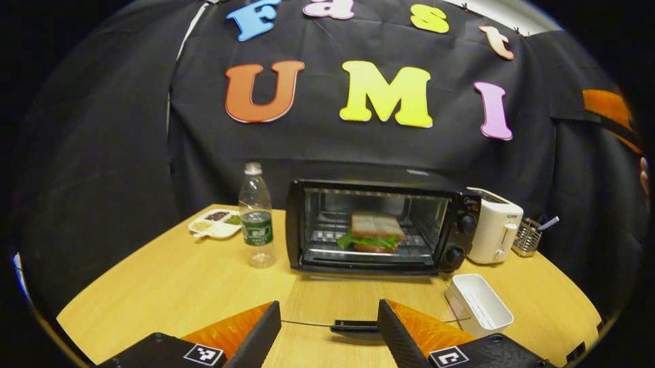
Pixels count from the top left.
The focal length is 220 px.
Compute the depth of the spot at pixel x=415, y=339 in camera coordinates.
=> around 73mm
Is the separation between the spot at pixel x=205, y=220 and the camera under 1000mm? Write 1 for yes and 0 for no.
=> 1
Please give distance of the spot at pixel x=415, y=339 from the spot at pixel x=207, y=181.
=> around 886mm
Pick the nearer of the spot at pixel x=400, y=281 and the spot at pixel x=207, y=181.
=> the spot at pixel x=400, y=281
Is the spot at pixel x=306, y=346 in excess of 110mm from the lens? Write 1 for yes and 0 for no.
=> 1
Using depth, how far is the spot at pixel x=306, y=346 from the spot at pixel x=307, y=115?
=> around 721mm
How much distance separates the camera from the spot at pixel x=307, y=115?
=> around 717mm
